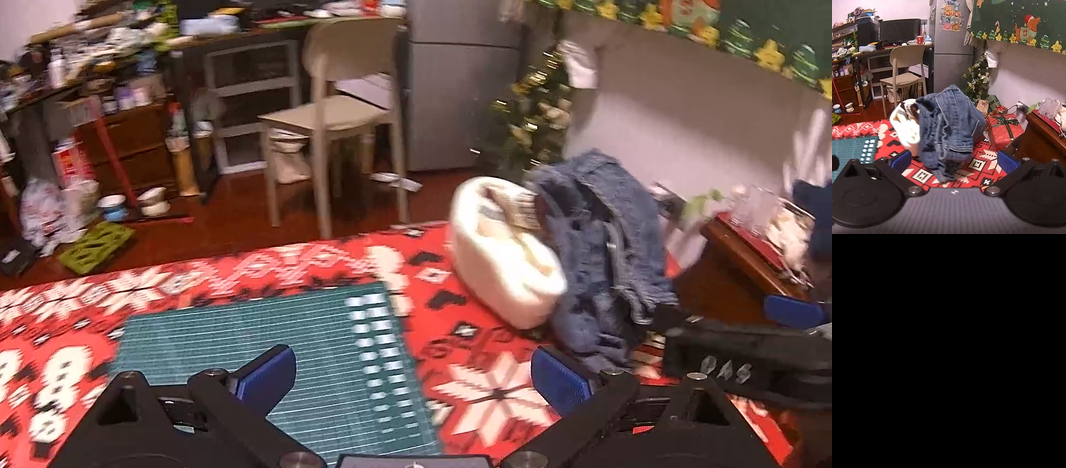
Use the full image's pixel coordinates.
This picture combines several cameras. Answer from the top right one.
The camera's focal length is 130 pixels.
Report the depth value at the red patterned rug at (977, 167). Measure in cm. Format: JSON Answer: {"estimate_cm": 28.2}
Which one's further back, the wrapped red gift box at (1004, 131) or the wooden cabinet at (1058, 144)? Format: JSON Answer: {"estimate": "wrapped red gift box"}
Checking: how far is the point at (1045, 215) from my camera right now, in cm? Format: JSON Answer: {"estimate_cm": 3.0}
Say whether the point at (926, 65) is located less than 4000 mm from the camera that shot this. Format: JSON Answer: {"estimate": true}
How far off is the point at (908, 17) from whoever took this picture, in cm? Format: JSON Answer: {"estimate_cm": 151.2}
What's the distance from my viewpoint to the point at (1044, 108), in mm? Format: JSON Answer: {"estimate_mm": 454}
